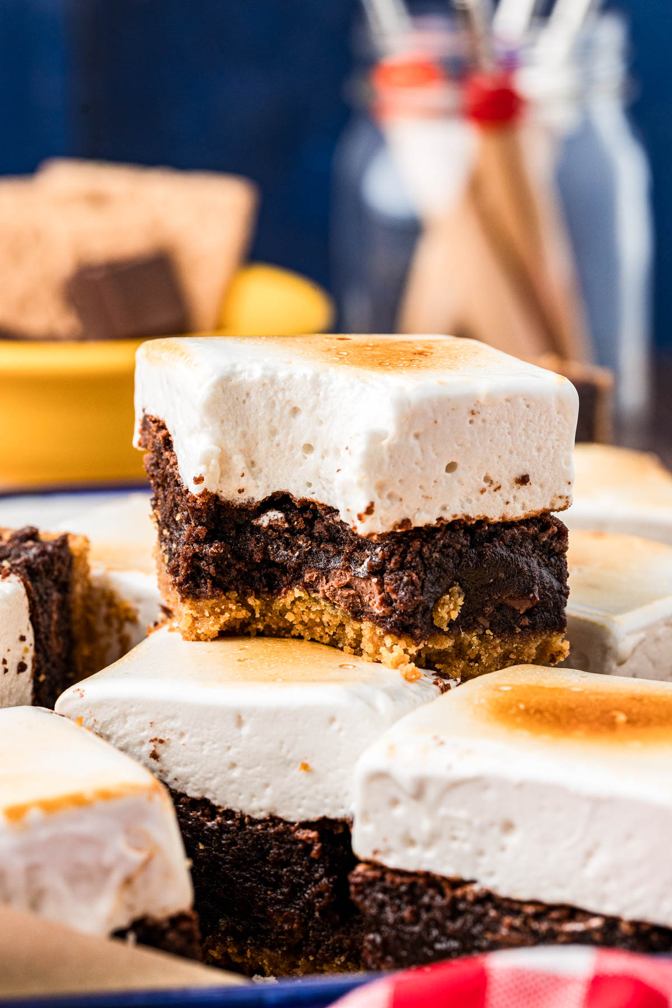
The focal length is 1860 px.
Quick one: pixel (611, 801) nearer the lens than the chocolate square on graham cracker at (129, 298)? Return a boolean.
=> true
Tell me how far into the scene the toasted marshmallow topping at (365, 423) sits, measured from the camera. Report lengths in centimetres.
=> That's 26.6 cm.
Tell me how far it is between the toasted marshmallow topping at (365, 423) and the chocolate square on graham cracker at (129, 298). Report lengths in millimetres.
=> Estimated: 181 mm.
